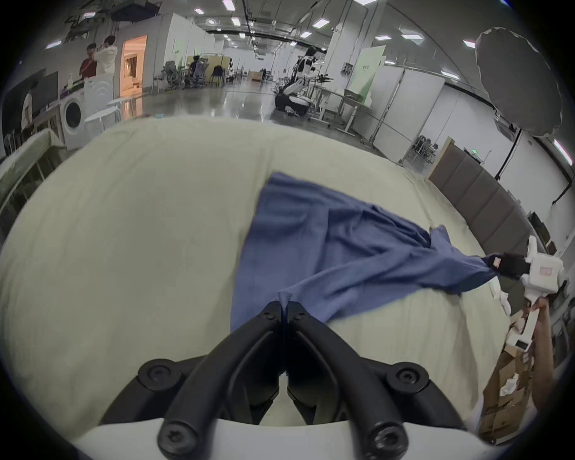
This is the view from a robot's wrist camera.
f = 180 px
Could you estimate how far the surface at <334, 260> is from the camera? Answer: 26.4 cm
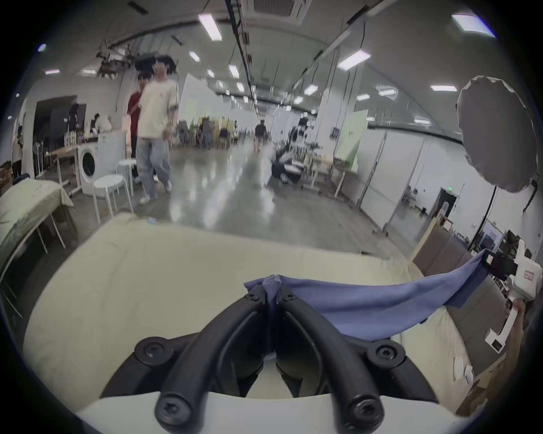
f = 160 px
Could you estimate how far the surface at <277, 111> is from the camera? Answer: 605.4 cm
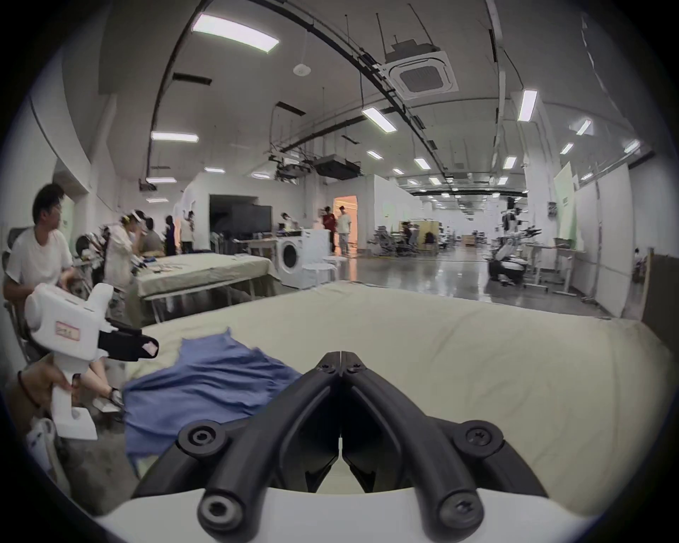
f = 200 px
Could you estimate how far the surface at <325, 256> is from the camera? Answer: 301.1 cm
